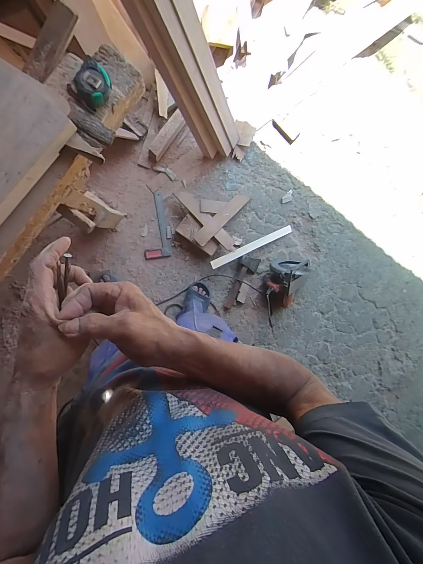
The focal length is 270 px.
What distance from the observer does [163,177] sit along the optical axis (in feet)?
4.171

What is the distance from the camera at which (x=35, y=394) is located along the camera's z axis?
27.7cm

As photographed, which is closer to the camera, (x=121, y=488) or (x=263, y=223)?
(x=121, y=488)

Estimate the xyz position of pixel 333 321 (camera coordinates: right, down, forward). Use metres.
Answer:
(0.649, 0.212, 1.456)

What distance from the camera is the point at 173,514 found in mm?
198

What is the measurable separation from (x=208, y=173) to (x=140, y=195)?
339 mm

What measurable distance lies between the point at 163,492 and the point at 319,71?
5.446ft

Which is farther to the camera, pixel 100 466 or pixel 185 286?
pixel 185 286

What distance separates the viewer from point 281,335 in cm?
142.2

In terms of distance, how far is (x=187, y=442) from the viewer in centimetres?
25.7

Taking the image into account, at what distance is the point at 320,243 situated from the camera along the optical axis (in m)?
1.417

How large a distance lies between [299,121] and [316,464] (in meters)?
1.475

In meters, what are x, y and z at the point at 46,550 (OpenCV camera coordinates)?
(-0.123, 0.201, 0.204)

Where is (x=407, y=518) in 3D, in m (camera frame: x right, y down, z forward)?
(0.133, 0.161, 0.186)

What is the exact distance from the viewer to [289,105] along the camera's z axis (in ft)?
4.283

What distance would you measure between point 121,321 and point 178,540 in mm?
174

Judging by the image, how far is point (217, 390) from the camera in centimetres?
36.1

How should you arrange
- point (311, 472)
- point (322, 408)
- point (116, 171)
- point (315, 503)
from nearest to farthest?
point (315, 503) → point (311, 472) → point (322, 408) → point (116, 171)

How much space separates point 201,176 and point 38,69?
769 mm

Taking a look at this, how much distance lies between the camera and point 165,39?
779mm

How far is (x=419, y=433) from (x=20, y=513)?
205.6cm

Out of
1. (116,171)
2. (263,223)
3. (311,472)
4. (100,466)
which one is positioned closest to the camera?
(311,472)

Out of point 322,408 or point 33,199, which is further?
point 33,199
